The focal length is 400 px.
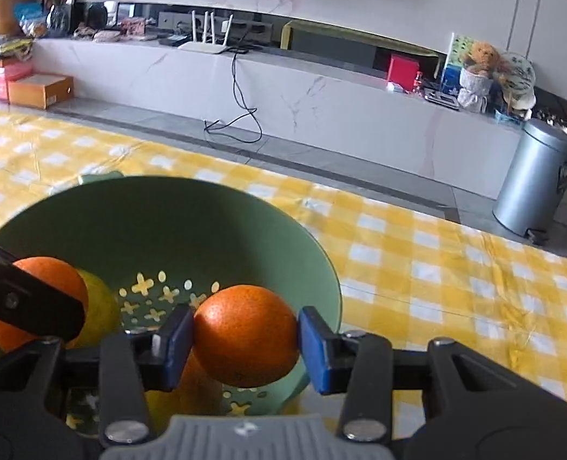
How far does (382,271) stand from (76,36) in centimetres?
203.0

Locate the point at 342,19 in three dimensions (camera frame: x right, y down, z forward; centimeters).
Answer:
(27.0, -89.9, 156.4)

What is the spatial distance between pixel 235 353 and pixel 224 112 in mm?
1624

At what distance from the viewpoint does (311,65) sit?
159.9 cm

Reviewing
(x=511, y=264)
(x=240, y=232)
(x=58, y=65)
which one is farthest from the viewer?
(x=58, y=65)

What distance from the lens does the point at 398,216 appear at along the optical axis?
0.44 meters

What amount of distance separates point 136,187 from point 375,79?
5.107ft

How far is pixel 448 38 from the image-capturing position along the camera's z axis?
1481 mm

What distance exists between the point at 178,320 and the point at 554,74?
6.315 ft

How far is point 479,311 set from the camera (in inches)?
12.70

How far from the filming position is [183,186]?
0.27 metres

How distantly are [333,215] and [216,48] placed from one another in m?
1.44

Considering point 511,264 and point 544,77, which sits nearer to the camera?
point 511,264

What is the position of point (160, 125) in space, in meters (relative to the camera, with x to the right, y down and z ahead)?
(-0.503, -0.432, 1.587)

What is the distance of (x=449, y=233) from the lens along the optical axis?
1.399ft

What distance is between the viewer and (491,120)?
143.8 cm

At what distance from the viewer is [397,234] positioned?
16.03 inches

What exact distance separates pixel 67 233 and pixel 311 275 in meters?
0.16

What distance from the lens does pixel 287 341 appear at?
0.457 feet

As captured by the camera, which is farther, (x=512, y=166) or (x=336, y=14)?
(x=336, y=14)

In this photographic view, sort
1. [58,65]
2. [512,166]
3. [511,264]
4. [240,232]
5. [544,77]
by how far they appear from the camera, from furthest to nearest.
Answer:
[58,65]
[544,77]
[512,166]
[511,264]
[240,232]

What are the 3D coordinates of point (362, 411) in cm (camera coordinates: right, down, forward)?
(1.4, 3.2, 6.5)

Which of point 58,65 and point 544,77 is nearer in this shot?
point 544,77
